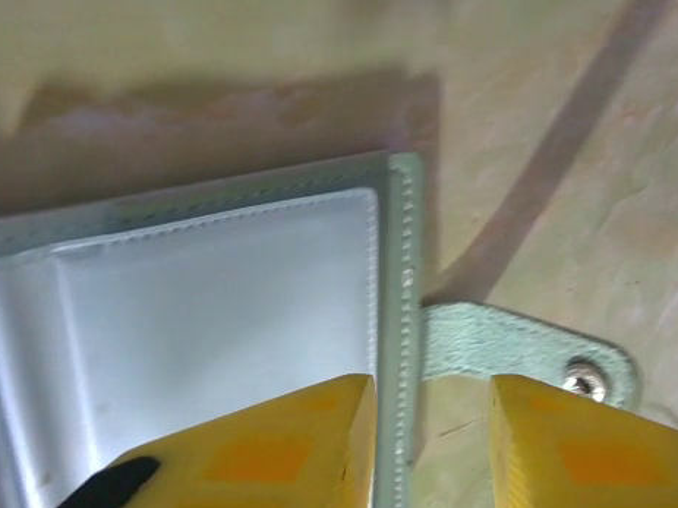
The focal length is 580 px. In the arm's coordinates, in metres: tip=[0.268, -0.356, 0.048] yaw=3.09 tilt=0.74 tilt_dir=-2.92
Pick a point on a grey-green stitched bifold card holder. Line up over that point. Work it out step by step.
Grey-green stitched bifold card holder: at (120, 322)
Spot straight below the gripper: (346, 306)
Gap right in the picture ≈ -0.040 m
Gap up in the picture ≈ 0.012 m (as if seen from straight overhead; perspective puts the point's pixel below the landing spot)
Picture right, in the arm's axes = (cos(yaw), sin(yaw)) = (cos(3.09), sin(3.09)) = (-0.999, 0.052)
Picture up, in the arm's axes = (-sin(yaw), cos(yaw)) = (-0.052, -0.999)
Move = gap right × picture right + gap up × picture up = -0.040 × (-0.999, 0.052) + 0.012 × (-0.052, -0.999) = (0.039, -0.014) m
Goal = tip + move = (0.268, -0.356) + (0.039, -0.014) = (0.307, -0.370) m
Length of the move = √(0.039² + (-0.014)²) = 0.041 m
Lined up already (within 0.02 m)? 0.041 ≥ 0.02, so no
